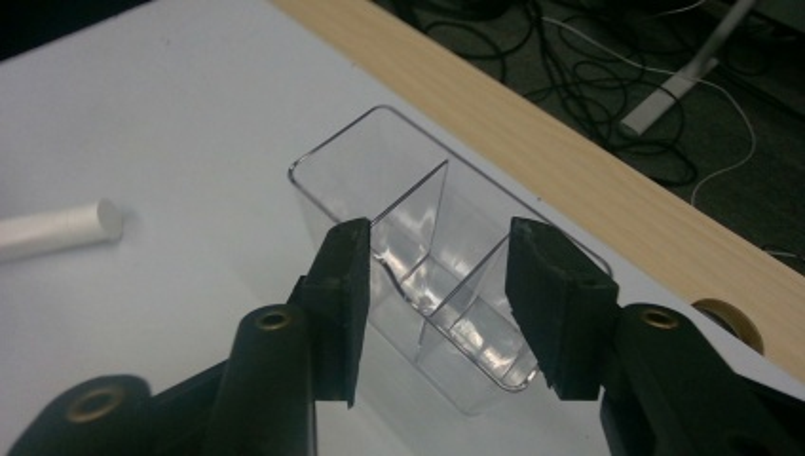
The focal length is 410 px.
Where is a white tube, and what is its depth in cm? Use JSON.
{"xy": [40, 232], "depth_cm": 24.4}
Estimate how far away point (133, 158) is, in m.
0.299
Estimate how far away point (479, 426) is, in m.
0.219
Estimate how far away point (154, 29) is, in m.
0.371
